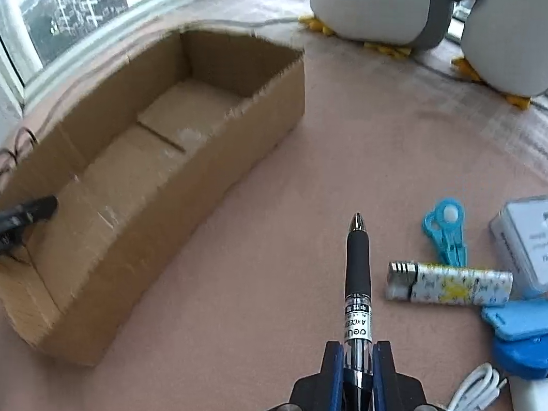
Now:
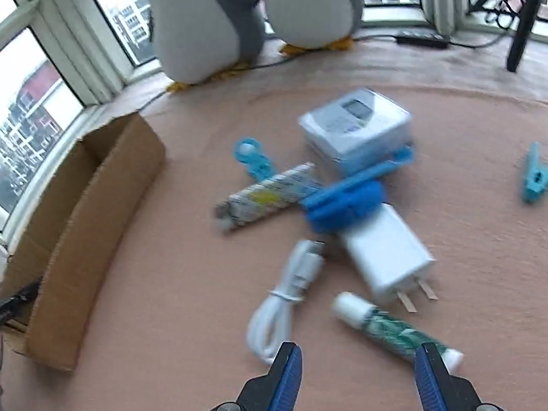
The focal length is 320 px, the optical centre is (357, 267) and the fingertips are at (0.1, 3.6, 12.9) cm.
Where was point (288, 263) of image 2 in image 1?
[472, 388]
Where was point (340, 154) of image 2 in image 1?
[537, 282]
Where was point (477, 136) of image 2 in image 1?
out of view
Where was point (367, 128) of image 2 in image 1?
out of view
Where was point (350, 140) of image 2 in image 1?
out of view
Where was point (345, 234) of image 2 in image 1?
[530, 382]
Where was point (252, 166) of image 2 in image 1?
[444, 236]
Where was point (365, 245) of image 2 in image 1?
[542, 400]
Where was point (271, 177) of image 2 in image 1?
[468, 268]
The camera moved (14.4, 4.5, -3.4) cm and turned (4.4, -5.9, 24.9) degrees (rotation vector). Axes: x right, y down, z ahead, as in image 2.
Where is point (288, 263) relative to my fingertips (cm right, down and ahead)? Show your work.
Same point in image 1: (472, 388)
Lens distortion: large, but it mostly cancels out here
Without the rotation = (472, 388) rotated by (-4.4, 5.9, -24.9) degrees = (563, 351)
Parallax in x = 563 - 288 = 275 px
Pixels from centre = 563 - 357 = 206 px
Depth = (focal length · move right - pixels from centre · move ahead) / parallax = (320 · 14.4 - 206 · (-3.4)) / 275 = (4608 - (-700.4)) / 275 = 5308.4 / 275 = 19.3 cm
Right of the camera = (x - centre x) · depth / focal length = (288 - 357) · 19.3 / 320 = -4.2 cm
Down from the camera = (y - centre y) · depth / focal length = (263 - 267) · 19.3 / 320 = -0.2 cm
Offset = (right, down, depth) - fingertips = (-4.2, -0.2, 19.3) - (0.1, 3.6, 12.9) = (-4.3, -3.8, 6.4) cm
Between the fingers? no
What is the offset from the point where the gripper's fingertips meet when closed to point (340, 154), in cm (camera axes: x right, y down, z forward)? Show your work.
Same point in image 1: (537, 282)
Lens distortion: too large to triangulate
Estimated depth ≈ 20.7 cm
Right of the camera ≈ -1.1 cm
Down from the camera ≈ -7.7 cm
Offset = (right, down, depth) - fingertips = (-1.1, -7.7, 20.7) - (0.1, 3.6, 12.9) = (-1.2, -11.3, 7.8) cm
Between the fingers? no
